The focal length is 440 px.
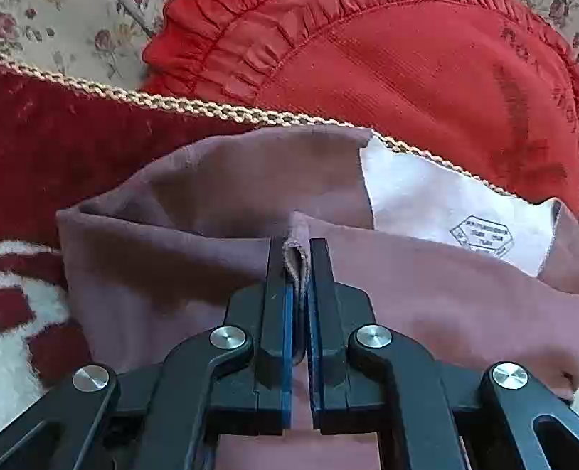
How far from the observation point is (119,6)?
0.847 feet

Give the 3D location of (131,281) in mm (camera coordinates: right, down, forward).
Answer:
(-68, 22, 182)

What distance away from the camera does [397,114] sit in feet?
0.766

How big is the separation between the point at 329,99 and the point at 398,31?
6.0cm

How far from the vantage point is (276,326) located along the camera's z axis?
0.089 m

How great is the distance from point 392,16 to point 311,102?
0.237 feet

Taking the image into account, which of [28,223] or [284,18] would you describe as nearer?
[28,223]

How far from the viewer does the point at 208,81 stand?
240 mm

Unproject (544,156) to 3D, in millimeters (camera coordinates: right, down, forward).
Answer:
(182, -49, 272)

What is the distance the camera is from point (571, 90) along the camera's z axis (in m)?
0.288

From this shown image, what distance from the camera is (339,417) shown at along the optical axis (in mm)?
74

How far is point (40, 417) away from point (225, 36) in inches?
8.89

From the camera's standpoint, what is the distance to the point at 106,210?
192 mm

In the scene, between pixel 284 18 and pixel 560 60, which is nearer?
pixel 284 18

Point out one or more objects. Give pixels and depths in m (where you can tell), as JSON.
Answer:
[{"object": "red ruffled cushion", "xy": [407, 60], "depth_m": 0.230}, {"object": "dusty-pink cotton garment", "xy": [442, 296]}]

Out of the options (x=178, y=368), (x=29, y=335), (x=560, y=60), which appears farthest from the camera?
(x=560, y=60)

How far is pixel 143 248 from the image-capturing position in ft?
0.596

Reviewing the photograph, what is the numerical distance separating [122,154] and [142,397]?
0.169m
